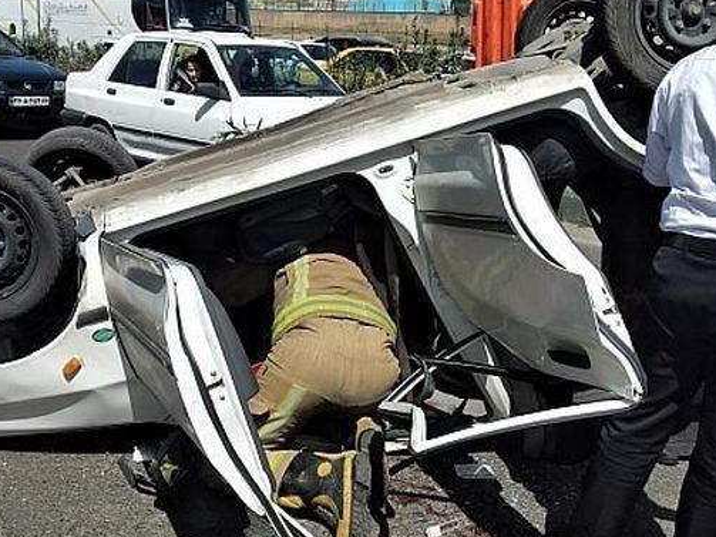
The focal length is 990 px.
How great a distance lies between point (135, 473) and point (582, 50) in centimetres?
221

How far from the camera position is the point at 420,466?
3.64 meters

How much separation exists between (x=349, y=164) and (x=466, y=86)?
51 centimetres

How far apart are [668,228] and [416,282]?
3.60ft

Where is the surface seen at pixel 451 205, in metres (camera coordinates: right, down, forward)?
(0.29, -0.19, 3.01)

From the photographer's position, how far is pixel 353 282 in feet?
11.0

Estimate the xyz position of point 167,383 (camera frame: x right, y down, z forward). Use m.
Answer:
(-0.53, 0.32, 2.76)

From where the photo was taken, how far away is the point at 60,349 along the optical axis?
323 cm

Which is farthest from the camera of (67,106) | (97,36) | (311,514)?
(97,36)

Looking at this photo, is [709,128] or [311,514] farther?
[311,514]

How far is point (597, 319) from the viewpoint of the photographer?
2517 millimetres

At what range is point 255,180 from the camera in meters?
3.11

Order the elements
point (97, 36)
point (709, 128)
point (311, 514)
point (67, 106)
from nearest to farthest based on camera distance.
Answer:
point (709, 128) → point (311, 514) → point (67, 106) → point (97, 36)

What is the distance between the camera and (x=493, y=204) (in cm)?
280

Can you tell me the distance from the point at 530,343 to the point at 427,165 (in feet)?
2.09

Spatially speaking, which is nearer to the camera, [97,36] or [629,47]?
[629,47]

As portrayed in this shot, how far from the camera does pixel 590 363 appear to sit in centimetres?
268

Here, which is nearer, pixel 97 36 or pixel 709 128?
pixel 709 128

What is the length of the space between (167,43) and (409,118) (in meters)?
7.42

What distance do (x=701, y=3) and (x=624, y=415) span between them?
1.53 metres

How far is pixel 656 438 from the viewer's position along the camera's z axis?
2.72 metres

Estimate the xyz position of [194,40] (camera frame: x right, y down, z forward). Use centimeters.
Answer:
(-165, -229, 996)

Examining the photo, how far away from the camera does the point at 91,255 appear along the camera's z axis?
10.6ft
